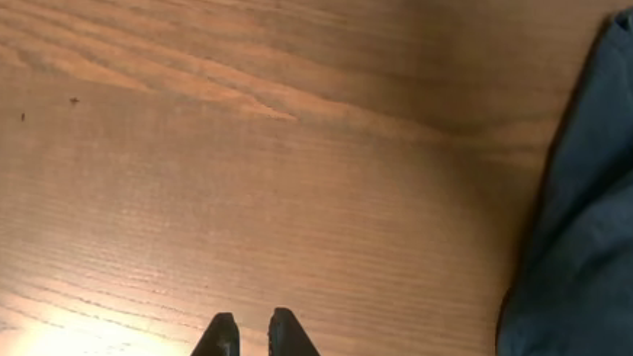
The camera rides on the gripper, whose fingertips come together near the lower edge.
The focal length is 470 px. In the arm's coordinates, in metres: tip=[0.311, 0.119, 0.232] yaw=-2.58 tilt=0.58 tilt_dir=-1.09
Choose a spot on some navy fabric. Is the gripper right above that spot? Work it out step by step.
Navy fabric: at (607, 343)
Spot straight below the gripper: (233, 275)
Offset right in the picture ~ 0.261 m
Offset up in the picture ~ -0.045 m
Picture right, in the arm's axes = (cos(yaw), sin(yaw)) = (cos(-2.58), sin(-2.58)) = (-0.846, -0.533)
Picture up, in the arm's axes = (-sin(yaw), cos(yaw)) = (0.533, -0.846)
Move = offset right * picture right + offset up * picture up = 0.261 * (-0.846, -0.533) + (-0.045) * (0.533, -0.846) = (-0.245, -0.101) m
New position = tip + move = (0.311, 0.119) + (-0.245, -0.101) = (0.066, 0.018) m
Distance to move = sqrt((-0.245)**2 + (-0.101)**2) = 0.265 m
Lined up (within 0.02 m)? 0.265 >= 0.02, so no
